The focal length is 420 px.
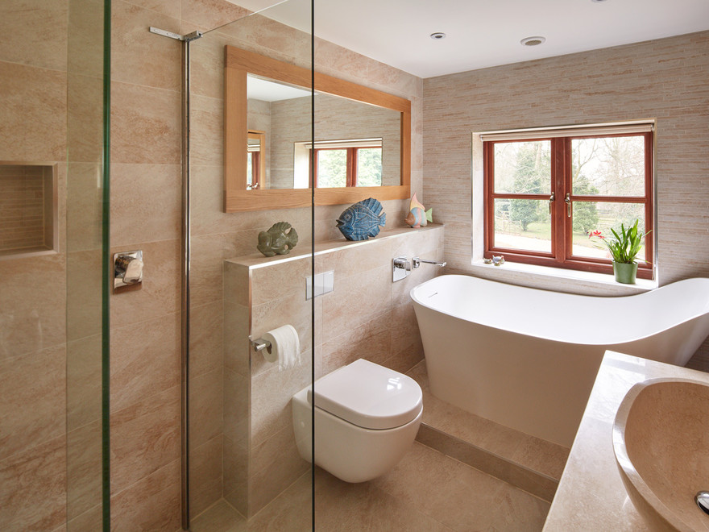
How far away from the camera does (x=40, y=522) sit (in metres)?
0.72

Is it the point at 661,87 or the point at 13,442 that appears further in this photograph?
the point at 661,87

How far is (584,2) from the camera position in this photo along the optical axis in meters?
2.15

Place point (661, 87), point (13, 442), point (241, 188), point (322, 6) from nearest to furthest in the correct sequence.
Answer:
1. point (13, 442)
2. point (241, 188)
3. point (322, 6)
4. point (661, 87)

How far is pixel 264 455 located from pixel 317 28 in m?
2.32

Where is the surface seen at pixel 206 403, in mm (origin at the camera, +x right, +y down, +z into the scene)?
(-599, 557, 1707)

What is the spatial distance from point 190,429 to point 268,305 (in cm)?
76

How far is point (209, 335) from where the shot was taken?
167cm

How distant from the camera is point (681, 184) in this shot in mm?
2686

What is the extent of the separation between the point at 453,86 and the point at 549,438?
9.11ft

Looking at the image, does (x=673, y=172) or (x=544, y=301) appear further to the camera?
(x=544, y=301)

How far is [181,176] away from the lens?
173cm

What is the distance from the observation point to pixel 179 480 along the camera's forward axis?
6.11 ft

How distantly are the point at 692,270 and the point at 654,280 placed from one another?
234 millimetres

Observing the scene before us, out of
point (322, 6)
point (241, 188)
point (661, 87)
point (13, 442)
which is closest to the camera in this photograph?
point (13, 442)

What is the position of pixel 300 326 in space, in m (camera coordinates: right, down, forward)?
(-0.18, 0.20, 1.42)

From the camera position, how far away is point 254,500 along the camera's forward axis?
4.98 ft

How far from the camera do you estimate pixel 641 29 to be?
2506 millimetres

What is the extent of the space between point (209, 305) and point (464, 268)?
251 centimetres

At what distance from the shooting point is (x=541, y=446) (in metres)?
2.47

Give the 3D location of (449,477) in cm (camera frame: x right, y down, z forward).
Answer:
(53, 118, 233)

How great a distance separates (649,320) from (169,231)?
296 cm

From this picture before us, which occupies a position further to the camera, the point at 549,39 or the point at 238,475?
the point at 549,39
